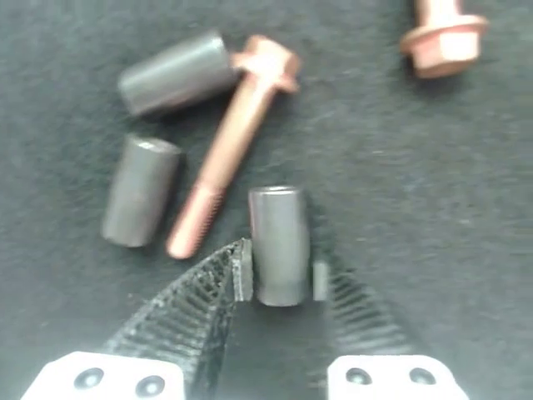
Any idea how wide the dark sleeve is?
0.018 metres
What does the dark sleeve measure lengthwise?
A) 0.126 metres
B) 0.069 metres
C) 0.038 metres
C
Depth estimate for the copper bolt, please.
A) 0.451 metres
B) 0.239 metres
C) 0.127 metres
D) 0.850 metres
C
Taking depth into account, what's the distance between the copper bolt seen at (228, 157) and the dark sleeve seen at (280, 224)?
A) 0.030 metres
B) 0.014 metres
A
